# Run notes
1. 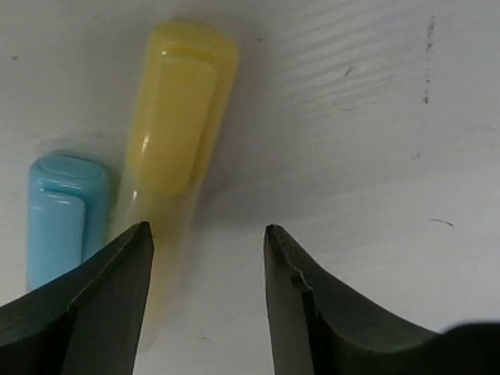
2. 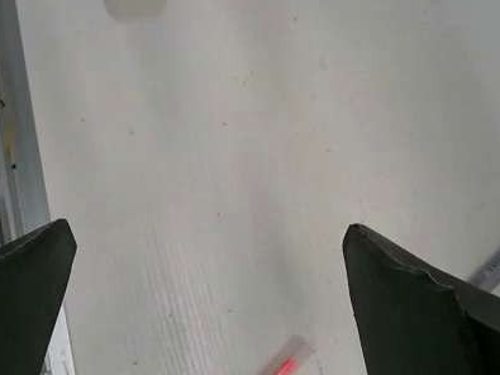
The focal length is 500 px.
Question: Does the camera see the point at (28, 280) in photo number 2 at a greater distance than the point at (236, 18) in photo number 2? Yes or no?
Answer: No

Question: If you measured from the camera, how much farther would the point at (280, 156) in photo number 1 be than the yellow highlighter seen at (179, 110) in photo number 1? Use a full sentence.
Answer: Behind the yellow highlighter seen at (179, 110) in photo number 1, at a greater camera distance, sits the point at (280, 156) in photo number 1, by 0.9 inches.

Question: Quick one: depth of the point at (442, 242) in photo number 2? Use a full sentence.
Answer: The distance from the camera to the point at (442, 242) in photo number 2 is 12.4 inches.

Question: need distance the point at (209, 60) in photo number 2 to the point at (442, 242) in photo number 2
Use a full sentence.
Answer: The point at (209, 60) in photo number 2 and the point at (442, 242) in photo number 2 sit about 7.7 inches from each other.

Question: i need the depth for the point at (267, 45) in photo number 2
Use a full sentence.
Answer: The depth at the point at (267, 45) in photo number 2 is 13.6 inches.

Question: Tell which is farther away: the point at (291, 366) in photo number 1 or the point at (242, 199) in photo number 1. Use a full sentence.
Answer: Checking the point at (291, 366) in photo number 1 against the point at (242, 199) in photo number 1, the farther from the camera turns out to be the point at (242, 199) in photo number 1.

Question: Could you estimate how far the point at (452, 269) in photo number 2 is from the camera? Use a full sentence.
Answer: The range from the camera to the point at (452, 269) in photo number 2 is 12.3 inches.

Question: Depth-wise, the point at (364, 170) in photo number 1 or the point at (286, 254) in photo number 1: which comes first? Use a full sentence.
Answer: Of the point at (364, 170) in photo number 1 and the point at (286, 254) in photo number 1, the camera is closer to the point at (286, 254) in photo number 1.

